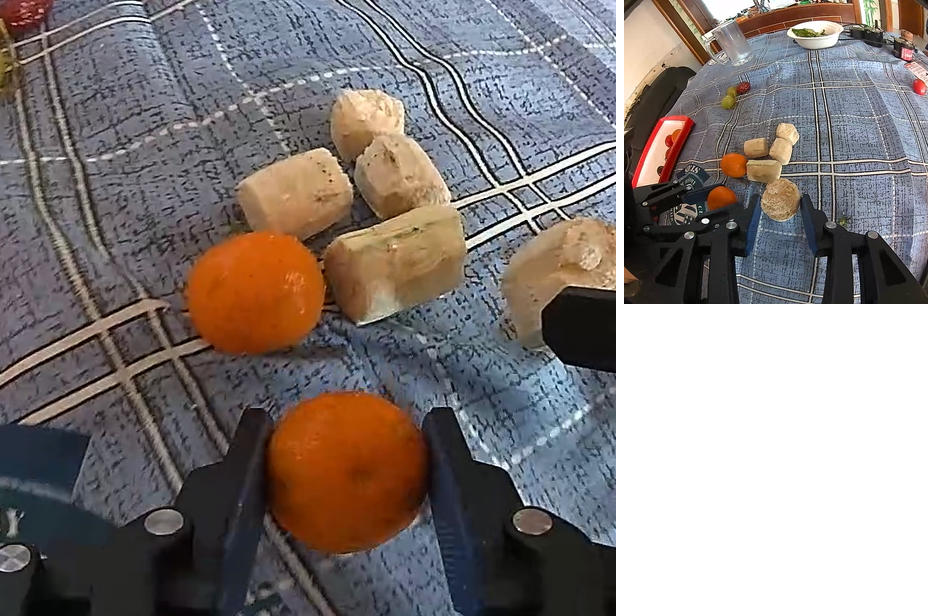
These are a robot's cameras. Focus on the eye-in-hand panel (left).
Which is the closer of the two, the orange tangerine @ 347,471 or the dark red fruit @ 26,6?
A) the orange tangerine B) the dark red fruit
A
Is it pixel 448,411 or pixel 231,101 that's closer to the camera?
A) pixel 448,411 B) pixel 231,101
A
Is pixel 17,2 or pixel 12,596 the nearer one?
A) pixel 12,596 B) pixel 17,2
A
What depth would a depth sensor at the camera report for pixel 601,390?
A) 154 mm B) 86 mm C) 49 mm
A
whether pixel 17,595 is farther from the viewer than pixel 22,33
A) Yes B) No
B
